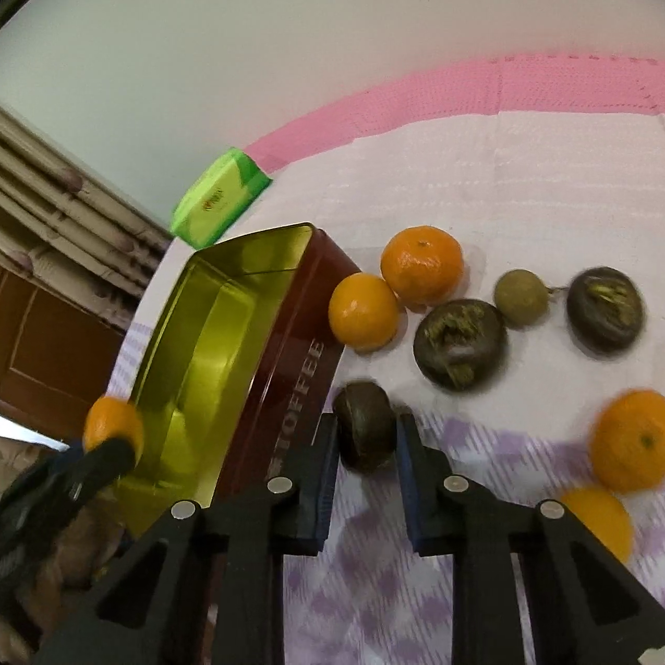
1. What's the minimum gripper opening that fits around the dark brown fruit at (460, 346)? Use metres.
Approximately 0.038 metres.
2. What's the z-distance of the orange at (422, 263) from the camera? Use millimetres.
Approximately 135 millimetres.
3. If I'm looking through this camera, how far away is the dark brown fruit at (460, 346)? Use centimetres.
Approximately 11.6 centimetres.
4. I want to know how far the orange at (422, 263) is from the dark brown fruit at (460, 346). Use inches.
Approximately 1.6 inches.
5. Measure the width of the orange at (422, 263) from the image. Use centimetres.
Approximately 3.8 centimetres.
